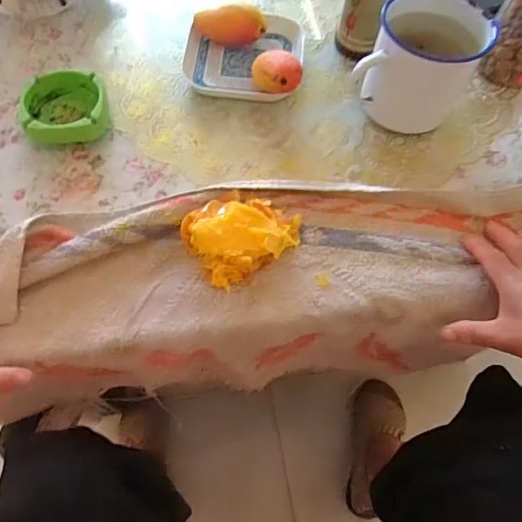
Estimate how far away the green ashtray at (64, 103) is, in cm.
51.9
